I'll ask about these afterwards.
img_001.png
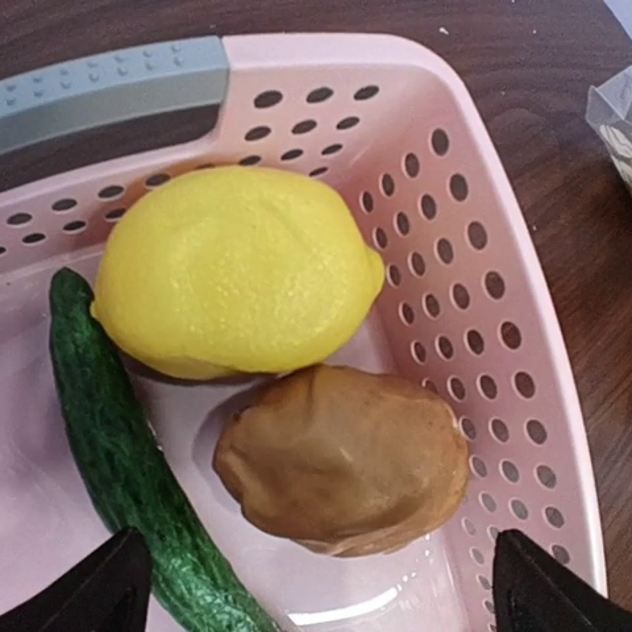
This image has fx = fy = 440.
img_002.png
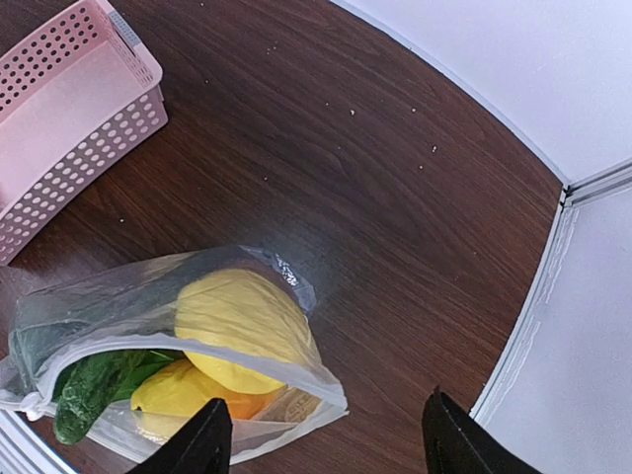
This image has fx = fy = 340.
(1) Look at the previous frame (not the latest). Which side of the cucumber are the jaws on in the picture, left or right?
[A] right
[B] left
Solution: A
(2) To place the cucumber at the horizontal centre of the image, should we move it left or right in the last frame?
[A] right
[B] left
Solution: A
